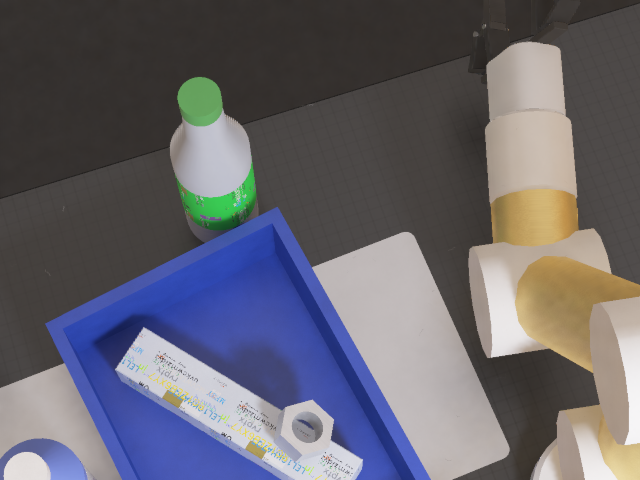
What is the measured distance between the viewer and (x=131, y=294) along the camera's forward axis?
1.158m

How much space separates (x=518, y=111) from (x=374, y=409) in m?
0.247

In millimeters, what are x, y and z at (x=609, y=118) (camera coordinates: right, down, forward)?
(246, -103, 1284)

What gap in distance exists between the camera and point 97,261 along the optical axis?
1.245 m

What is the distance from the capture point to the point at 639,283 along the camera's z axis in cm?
123.5

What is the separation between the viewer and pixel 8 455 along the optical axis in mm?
1081

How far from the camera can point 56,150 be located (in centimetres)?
196.0

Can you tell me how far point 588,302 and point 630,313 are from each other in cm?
10.6

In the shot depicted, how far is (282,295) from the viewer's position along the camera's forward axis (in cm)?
123.1

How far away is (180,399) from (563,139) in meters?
0.352

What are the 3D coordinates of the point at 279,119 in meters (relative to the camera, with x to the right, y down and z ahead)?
(-0.034, -0.103, 1.286)

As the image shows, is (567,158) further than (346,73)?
No

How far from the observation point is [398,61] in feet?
6.722

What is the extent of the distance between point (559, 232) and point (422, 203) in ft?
0.631

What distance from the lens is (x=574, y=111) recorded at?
1.286m

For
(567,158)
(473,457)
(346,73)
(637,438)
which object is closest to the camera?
(637,438)

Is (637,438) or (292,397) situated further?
(292,397)
